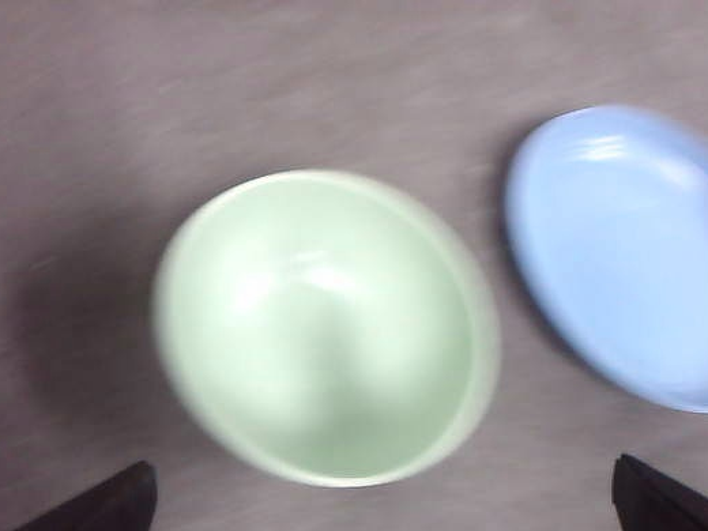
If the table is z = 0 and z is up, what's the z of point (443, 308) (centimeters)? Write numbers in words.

three centimetres

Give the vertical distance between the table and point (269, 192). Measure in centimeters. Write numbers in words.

five centimetres

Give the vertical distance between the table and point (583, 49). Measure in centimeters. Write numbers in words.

zero centimetres

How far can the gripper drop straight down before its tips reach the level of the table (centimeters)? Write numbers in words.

seventeen centimetres

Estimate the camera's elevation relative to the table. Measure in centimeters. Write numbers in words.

twenty-nine centimetres

